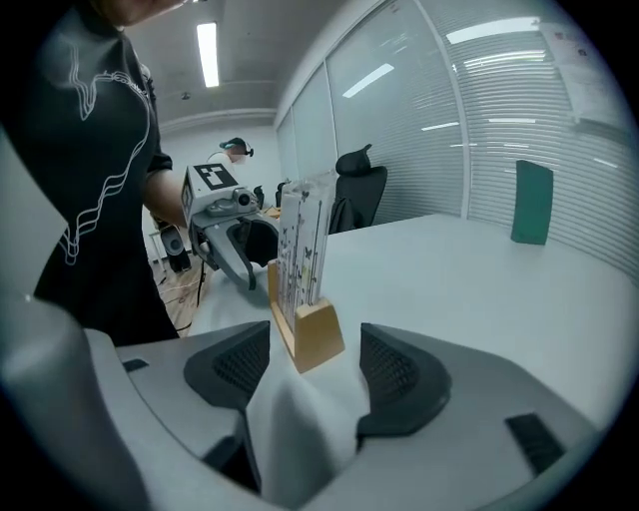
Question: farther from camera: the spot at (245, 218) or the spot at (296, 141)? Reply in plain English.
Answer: Comparing the spot at (245, 218) with the spot at (296, 141), the object at greater depth is the spot at (296, 141).

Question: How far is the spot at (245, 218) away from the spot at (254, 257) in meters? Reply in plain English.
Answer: Straight-line distance, the spot at (245, 218) to the spot at (254, 257): 0.07 m.

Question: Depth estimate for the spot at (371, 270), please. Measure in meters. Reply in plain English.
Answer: The scene depth at the spot at (371, 270) is 0.25 m.

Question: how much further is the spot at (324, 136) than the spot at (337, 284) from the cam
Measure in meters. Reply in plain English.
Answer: Compared with the spot at (337, 284), the spot at (324, 136) is farther from the lens by 1.23 m.

